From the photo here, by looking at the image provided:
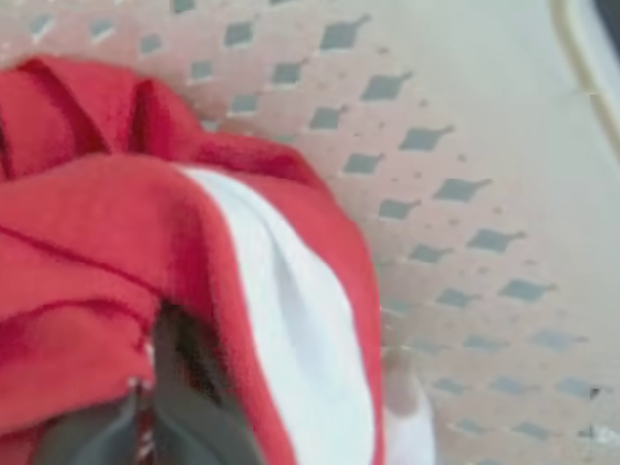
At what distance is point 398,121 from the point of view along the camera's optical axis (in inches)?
4.68

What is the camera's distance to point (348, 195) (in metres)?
0.13

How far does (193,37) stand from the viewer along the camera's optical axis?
0.364ft

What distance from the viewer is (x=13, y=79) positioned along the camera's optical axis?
4.13 inches

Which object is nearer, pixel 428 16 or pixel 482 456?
pixel 428 16

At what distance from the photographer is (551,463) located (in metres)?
0.15

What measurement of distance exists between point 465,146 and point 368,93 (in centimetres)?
1.8

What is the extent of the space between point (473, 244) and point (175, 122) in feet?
0.19

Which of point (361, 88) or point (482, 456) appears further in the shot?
point (482, 456)

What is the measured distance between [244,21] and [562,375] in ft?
0.30

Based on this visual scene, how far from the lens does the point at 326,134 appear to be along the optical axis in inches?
4.94

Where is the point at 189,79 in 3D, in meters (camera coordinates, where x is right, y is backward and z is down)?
(-0.022, -0.120, -0.029)

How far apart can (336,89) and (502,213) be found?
0.04 meters

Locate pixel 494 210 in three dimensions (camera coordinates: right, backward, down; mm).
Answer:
(31, -124, -4)

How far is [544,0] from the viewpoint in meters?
0.10

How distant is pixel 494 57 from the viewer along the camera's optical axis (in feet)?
0.35

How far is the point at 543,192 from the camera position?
119 mm

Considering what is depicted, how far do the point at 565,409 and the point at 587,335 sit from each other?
2.0 centimetres

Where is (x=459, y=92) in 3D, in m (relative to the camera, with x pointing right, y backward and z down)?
(0.022, -0.112, -0.022)

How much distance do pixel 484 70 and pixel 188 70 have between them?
48 millimetres
